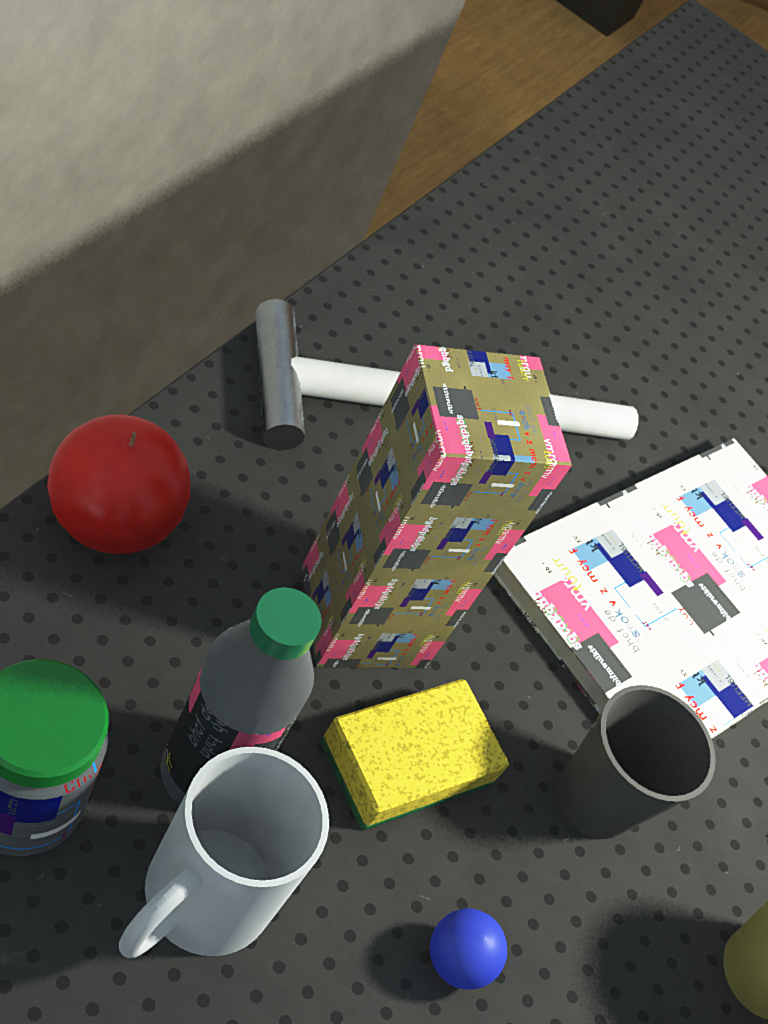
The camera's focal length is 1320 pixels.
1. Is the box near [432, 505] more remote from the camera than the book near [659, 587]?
no
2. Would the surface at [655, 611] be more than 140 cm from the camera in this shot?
no
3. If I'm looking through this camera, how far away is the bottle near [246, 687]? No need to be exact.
~60 cm
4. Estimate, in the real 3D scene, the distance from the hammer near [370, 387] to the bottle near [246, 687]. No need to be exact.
~33 cm
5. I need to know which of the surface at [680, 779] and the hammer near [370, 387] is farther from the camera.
the hammer near [370, 387]
